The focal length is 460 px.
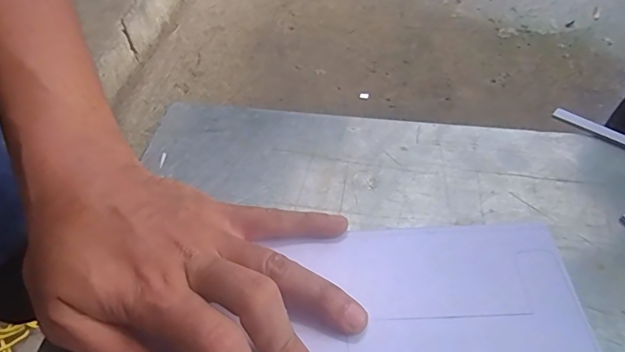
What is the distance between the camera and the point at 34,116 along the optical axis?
0.237 meters

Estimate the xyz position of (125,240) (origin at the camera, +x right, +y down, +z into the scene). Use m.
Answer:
(-0.087, 0.030, 0.214)

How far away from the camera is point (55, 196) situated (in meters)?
0.224

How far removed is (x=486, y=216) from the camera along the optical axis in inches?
10.25

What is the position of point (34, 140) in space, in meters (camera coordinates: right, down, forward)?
(-0.139, -0.017, 0.232)

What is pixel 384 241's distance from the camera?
253 mm

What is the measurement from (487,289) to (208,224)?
5.74 inches

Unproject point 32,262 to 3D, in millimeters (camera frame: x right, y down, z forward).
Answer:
(-129, 40, 213)

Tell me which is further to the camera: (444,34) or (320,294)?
(444,34)

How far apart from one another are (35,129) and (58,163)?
22 mm

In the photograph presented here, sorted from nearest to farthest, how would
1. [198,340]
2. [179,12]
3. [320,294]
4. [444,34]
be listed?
[198,340] < [320,294] < [444,34] < [179,12]

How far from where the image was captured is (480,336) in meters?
0.213

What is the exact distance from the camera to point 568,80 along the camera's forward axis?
4.778ft

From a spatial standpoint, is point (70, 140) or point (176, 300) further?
point (70, 140)

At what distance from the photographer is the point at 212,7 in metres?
1.982

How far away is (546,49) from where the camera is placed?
1631mm

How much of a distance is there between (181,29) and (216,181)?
1.748 meters

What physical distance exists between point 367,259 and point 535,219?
0.100 m

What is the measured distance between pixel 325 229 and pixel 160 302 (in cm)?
9.5

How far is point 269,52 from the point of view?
1733mm

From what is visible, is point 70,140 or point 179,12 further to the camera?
point 179,12

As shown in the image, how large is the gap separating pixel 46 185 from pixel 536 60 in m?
1.681

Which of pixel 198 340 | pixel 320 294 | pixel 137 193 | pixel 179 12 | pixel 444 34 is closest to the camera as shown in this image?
pixel 198 340
